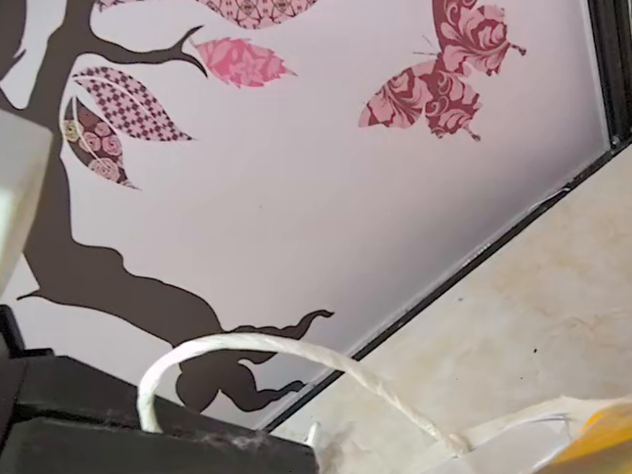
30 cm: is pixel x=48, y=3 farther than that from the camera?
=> yes
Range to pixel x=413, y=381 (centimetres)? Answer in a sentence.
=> From the lens, pixel x=413, y=381 is about 61.6 cm away.
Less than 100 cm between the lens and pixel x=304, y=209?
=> yes
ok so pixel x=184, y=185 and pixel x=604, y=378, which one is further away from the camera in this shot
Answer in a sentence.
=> Seen from the camera, of pixel x=184, y=185 and pixel x=604, y=378 the further one is pixel x=184, y=185.
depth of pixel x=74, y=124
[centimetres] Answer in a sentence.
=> Relative to the camera, pixel x=74, y=124 sits at a depth of 55.8 cm.
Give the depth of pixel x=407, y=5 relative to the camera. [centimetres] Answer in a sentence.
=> Pixel x=407, y=5 lies at roughly 61.0 cm from the camera.
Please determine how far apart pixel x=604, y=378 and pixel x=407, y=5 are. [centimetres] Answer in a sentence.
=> The distance of pixel x=604, y=378 from pixel x=407, y=5 is about 35.0 cm.
